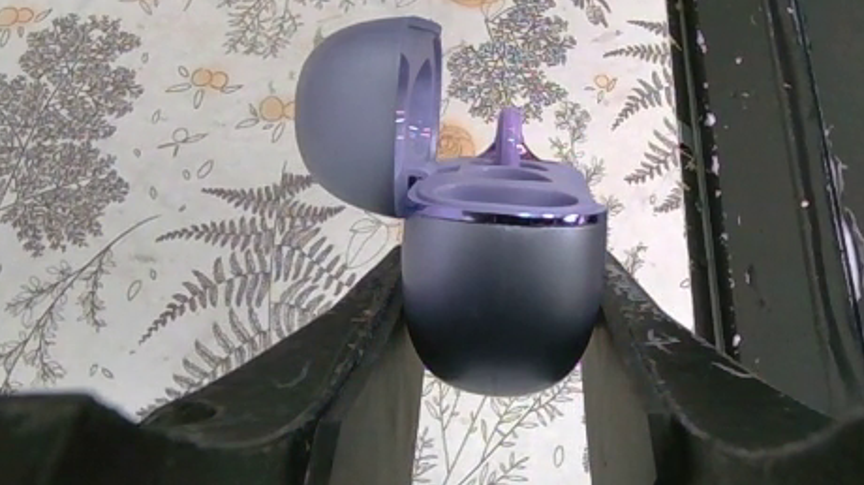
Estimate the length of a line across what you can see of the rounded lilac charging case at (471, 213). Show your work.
Real span ≈ 5.3 cm
Edges: (359, 25), (566, 373)
Span in pixels = √((566 − 359)² + (373 − 25)²) = 405 px
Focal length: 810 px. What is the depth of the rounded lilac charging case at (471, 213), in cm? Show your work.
Distance from the camera = focal length × real span ÷ span in pixels = 810 × 5.3 ÷ 405 = 10.6 cm
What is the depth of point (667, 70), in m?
0.421
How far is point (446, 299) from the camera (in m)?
0.100
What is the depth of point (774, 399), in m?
0.081
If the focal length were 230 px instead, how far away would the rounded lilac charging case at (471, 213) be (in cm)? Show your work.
Distance from the camera = focal length × real span ÷ span in pixels = 230 × 5.3 ÷ 405 = 3.0 cm
